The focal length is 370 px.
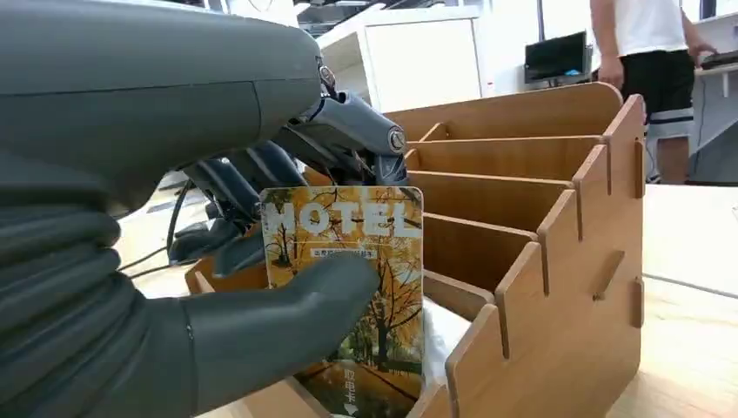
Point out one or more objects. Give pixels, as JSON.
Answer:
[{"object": "hotel card", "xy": [400, 300]}, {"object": "wooden rack", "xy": [557, 262]}]

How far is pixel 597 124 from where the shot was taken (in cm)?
16.2
